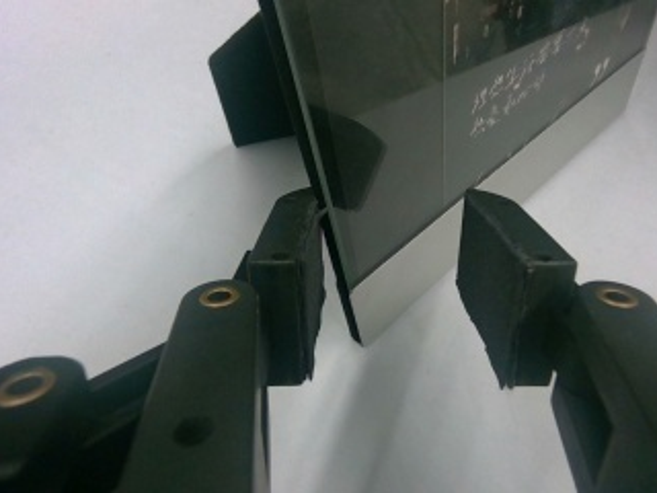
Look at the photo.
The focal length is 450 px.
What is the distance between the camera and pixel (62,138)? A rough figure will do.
18 cm

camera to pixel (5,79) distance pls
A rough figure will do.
20 cm

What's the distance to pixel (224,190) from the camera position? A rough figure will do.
17 cm

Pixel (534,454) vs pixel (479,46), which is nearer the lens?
pixel (479,46)

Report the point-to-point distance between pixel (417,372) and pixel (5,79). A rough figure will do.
21 cm

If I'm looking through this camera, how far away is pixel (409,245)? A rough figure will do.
11 cm

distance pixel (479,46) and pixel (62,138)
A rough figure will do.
16 cm

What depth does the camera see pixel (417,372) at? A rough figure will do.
13 cm

